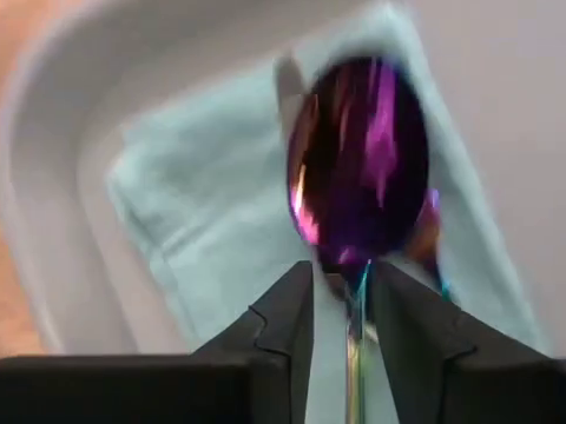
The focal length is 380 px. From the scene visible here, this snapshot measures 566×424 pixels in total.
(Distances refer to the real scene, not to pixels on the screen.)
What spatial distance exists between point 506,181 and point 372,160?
50 millimetres

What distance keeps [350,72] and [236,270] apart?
0.080 metres

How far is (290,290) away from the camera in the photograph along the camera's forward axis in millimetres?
85

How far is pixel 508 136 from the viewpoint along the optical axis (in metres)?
0.125

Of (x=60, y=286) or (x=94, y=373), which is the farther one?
(x=60, y=286)

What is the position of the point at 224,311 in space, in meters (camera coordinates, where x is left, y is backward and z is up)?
(0.021, -0.144, -0.037)

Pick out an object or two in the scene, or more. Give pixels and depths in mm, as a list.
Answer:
- folded teal cloth (216,212): 142 mm

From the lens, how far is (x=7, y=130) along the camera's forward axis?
0.144 m

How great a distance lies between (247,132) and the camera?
13.8 cm

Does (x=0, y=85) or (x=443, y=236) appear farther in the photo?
(x=0, y=85)

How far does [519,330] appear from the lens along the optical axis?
12.5 centimetres

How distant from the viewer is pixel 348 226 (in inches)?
4.79

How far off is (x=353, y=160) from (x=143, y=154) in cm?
7.9

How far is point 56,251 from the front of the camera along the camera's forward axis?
0.149 meters

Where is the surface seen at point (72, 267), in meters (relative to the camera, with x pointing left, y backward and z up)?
(0.079, -0.150, -0.021)

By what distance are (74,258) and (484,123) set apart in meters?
0.158

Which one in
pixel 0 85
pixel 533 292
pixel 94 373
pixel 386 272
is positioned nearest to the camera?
pixel 94 373

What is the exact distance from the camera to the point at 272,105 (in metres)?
0.137
